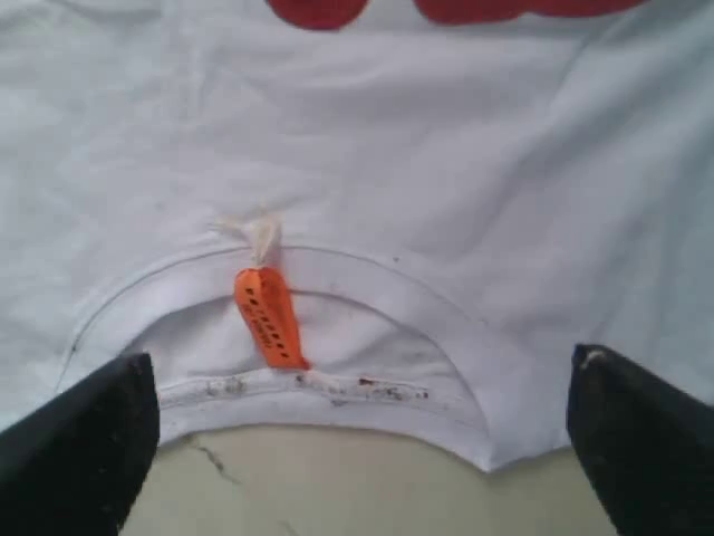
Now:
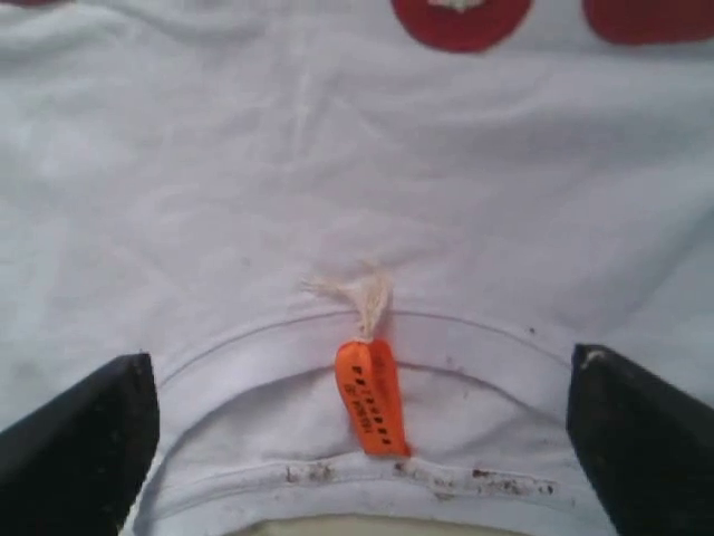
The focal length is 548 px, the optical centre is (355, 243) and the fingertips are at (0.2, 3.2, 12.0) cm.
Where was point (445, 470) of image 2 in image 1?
[337, 380]
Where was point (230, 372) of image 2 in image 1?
[152, 300]
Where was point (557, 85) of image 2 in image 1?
[398, 57]
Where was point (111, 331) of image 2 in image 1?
[51, 268]
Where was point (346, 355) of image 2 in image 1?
[242, 280]
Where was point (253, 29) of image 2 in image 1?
[152, 13]
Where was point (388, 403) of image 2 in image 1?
[284, 323]
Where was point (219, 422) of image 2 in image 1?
[146, 344]
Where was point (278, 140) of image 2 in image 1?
[178, 103]
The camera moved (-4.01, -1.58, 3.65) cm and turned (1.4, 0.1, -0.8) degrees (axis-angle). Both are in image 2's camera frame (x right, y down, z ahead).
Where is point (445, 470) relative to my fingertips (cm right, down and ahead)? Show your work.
Match in image 1: (337, 380)
Lens distortion: small
Without the rotation = (337, 380) rotated by (-1.4, -0.1, 0.8) degrees = (334, 394)
Shift in x = 334 - 445 = -111 px
Pixels from centre = 334 - 355 = -21 px
Depth = (focal length · move right - pixels from centre · move ahead) / shift = (548 · (-4.01) - (-21) · 3.65) / (-111) = (-2197.48 - (-76.65)) / (-111) = -2120.83 / (-111) = 19.1 cm
Right of the camera = (x - centre x) · depth / focal length = (445 - 355) · 19.1 / 548 = 3.1 cm
Down from the camera = (y - centre y) · depth / focal length = (470 - 243) · 19.1 / 548 = 7.9 cm
From the fingertips = (right, down, depth) - fingertips = (3.1, 7.9, 19.1) - (0.2, 3.2, 12.0) = (2.9, 4.7, 7.1) cm
Between the fingers? no
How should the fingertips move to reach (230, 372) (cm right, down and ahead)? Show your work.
Match in image 1: (152, 300)
Lens distortion: small
Without the rotation = (152, 300) rotated by (-1.4, -0.1, 0.8) degrees = (149, 311)
Shift in x = 149 - 230 = -81 px
Pixels from centre = 149 - 355 = -206 px
Depth = (focal length · move right - pixels from centre · move ahead) / shift = (548 · (-4.01) - (-206) · 3.65) / (-81) = (-2197.48 - (-751.9)) / (-81) = -1445.58 / (-81) = 17.8 cm
Right of the camera = (x - centre x) · depth / focal length = (230 - 355) · 17.8 / 548 = -4.1 cm
Down from the camera = (y - centre y) · depth / focal length = (372 - 243) · 17.8 / 548 = 4.2 cm
From the fingertips = (right, down, depth) - fingertips = (-4.1, 4.2, 17.8) - (0.2, 3.2, 12.0) = (-4.3, 1.0, 5.8) cm
Between the fingers? no
